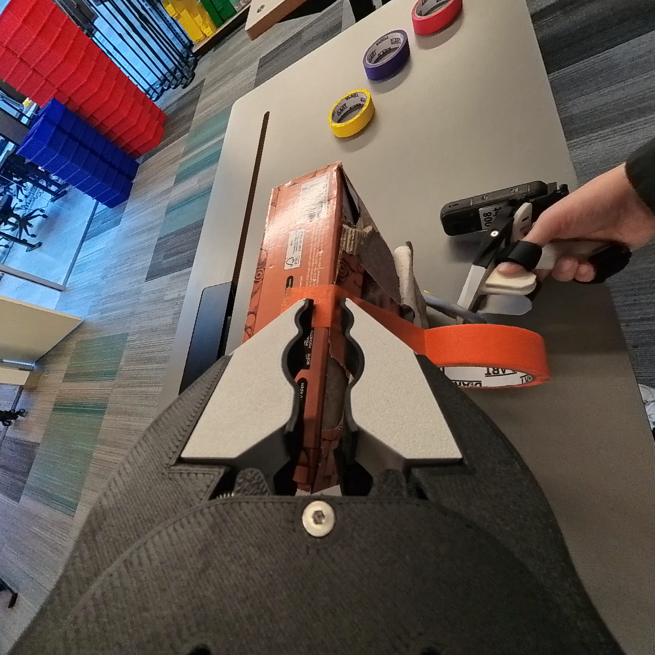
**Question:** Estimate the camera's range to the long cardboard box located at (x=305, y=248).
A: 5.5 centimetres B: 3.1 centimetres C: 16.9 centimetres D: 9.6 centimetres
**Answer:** C: 16.9 centimetres

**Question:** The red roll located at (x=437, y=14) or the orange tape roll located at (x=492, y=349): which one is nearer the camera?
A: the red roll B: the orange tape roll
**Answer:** B: the orange tape roll

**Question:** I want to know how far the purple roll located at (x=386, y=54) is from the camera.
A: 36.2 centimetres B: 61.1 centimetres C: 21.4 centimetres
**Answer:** B: 61.1 centimetres

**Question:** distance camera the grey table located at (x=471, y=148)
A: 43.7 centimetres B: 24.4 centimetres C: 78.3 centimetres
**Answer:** A: 43.7 centimetres

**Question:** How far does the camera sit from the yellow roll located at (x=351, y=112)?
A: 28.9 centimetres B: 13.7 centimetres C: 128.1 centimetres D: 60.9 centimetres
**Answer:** D: 60.9 centimetres

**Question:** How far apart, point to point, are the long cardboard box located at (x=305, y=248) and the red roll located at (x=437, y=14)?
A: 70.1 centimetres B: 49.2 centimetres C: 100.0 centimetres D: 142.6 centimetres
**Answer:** A: 70.1 centimetres

